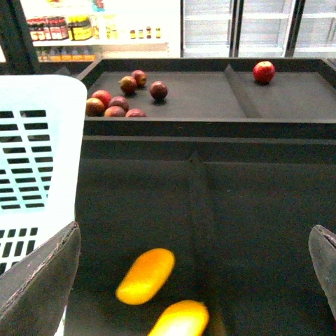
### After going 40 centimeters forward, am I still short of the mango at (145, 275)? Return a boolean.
false

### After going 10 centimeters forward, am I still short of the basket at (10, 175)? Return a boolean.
true

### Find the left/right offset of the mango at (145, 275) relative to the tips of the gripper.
51 millimeters to the left

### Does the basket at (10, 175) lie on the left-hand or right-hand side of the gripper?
left

